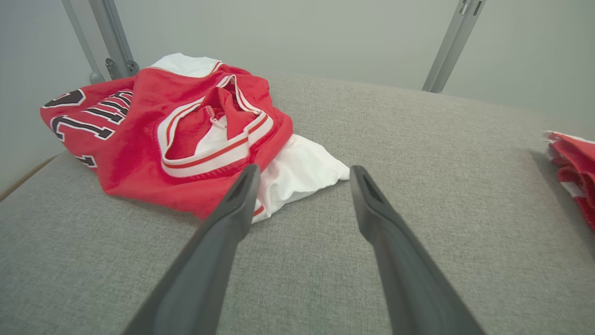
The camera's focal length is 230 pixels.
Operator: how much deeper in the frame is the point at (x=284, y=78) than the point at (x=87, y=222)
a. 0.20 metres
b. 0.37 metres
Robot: a. 0.20 metres
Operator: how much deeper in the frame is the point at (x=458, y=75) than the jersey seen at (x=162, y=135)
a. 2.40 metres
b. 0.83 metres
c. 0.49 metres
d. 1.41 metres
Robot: c. 0.49 metres
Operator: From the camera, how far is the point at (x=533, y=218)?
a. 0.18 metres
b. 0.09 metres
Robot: a. 0.18 metres
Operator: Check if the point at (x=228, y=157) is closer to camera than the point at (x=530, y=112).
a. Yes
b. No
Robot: a. Yes
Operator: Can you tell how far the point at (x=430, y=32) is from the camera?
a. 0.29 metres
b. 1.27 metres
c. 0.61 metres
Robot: c. 0.61 metres
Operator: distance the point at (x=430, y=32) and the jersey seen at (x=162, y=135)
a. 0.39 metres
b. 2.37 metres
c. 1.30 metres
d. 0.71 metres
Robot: d. 0.71 metres
